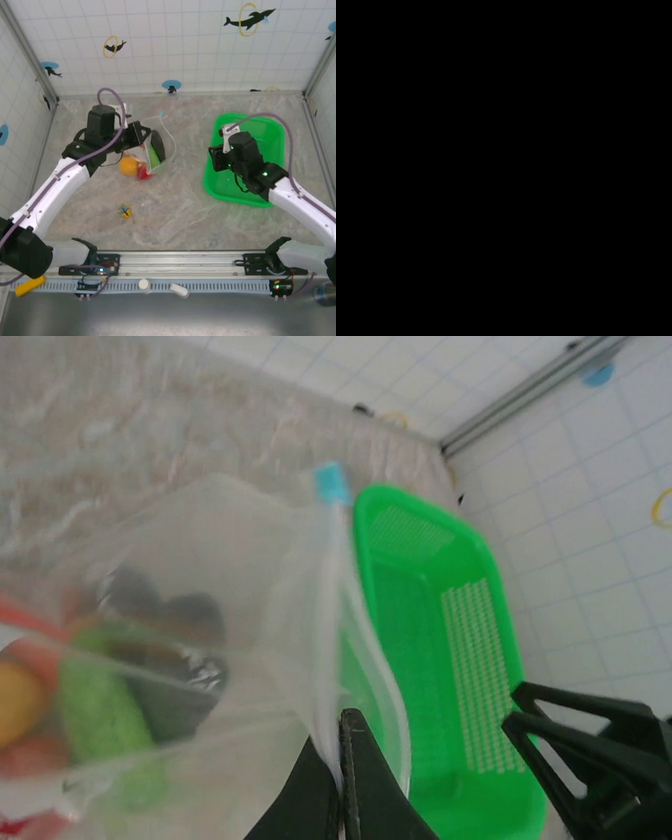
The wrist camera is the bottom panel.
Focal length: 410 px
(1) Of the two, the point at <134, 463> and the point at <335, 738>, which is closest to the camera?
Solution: the point at <335, 738>
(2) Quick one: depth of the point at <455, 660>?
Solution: about 55.6 cm
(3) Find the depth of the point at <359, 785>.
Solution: about 6.2 cm
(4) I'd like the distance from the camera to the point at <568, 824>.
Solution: about 23.2 cm
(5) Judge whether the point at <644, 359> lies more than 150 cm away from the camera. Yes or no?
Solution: no
